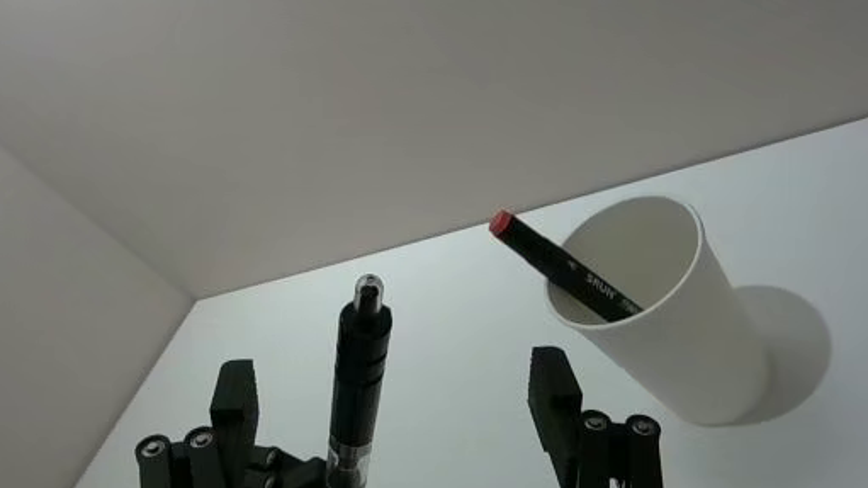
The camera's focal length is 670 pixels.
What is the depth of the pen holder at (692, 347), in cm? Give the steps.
Actual size ~ 12.7 cm
Edge pixels: (579, 226), (767, 378)
Apparent size = sqrt((767 - 579)**2 + (378 - 226)**2) = 242 px
Distance = focal length * actual size / apparent size = 670 * 12.7 / 242 = 35.2 cm
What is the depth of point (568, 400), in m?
0.146
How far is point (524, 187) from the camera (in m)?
0.618
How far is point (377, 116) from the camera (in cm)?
61.7
